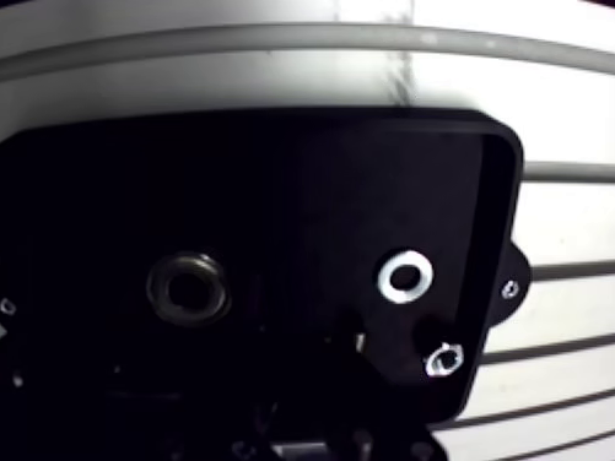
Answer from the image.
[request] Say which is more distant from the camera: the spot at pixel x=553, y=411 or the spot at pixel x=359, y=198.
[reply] the spot at pixel x=553, y=411
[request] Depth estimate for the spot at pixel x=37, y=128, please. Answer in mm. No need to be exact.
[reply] ~151 millimetres
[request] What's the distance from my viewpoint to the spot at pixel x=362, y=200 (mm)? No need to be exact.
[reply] ~173 millimetres
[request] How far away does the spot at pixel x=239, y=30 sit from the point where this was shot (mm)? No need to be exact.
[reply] ~150 millimetres
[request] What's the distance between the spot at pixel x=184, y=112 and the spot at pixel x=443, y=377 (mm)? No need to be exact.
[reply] ~162 millimetres
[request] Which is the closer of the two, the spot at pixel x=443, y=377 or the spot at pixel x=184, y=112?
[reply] the spot at pixel x=184, y=112
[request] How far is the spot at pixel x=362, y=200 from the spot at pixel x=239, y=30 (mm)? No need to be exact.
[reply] ~75 millimetres
